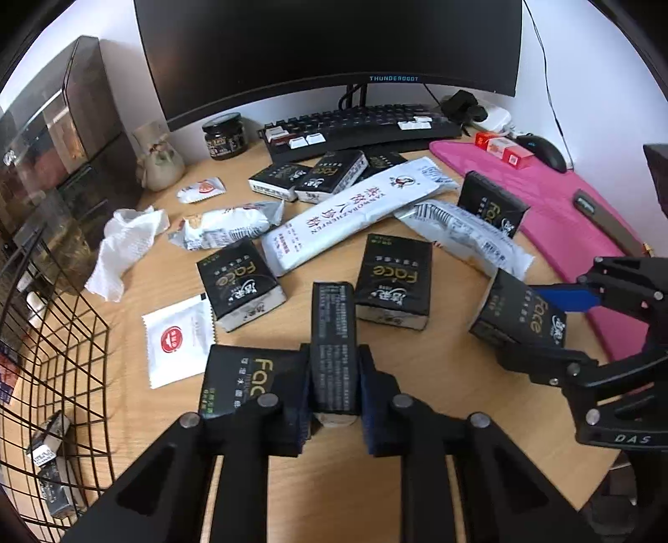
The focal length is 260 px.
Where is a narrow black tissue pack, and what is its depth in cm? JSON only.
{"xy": [334, 346], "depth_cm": 10.5}
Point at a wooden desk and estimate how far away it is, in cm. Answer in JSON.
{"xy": [438, 376], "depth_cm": 13.5}
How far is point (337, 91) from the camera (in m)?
0.349
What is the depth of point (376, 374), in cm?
9.6
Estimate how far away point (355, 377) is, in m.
0.098
